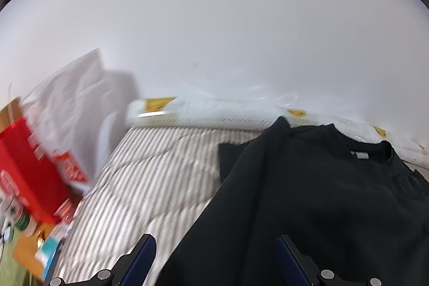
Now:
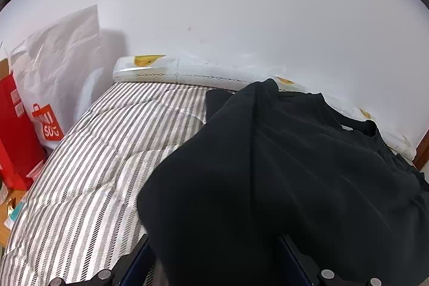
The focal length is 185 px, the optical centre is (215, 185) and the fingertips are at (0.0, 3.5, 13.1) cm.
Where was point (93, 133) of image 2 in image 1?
[115, 192]
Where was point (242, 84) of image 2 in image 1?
[253, 123]
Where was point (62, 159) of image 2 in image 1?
[91, 219]
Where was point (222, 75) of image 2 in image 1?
[234, 117]
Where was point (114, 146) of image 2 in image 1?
[136, 208]
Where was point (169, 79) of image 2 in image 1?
[182, 124]
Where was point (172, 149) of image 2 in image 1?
[189, 212]
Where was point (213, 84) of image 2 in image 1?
[225, 126]
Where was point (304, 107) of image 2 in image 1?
[315, 143]
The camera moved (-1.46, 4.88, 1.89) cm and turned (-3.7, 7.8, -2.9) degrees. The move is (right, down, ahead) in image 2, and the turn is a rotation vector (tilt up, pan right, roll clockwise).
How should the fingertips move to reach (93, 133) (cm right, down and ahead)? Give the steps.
Match in image 1: (115, 192)
Lens distortion: too large to triangulate
Depth ≈ 17.3 cm
Right of the camera ≈ -14.1 cm
Down from the camera ≈ -6.0 cm
From the fingertips = (right, down, depth) - fingertips = (-14.1, -6.0, 17.3) - (0.0, 3.5, 13.1) = (-14.1, -9.5, 4.2) cm
Would the fingertips close on that exact spot? no
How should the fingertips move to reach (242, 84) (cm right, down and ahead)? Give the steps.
Match in image 1: (253, 123)
Lens distortion: too large to triangulate
Depth ≈ 27.0 cm
Right of the camera ≈ 4.4 cm
Down from the camera ≈ -16.7 cm
From the fingertips = (right, down, depth) - fingertips = (4.4, -16.7, 27.0) - (0.0, 3.5, 13.1) = (4.4, -20.2, 13.9) cm
Would the fingertips close on that exact spot? no
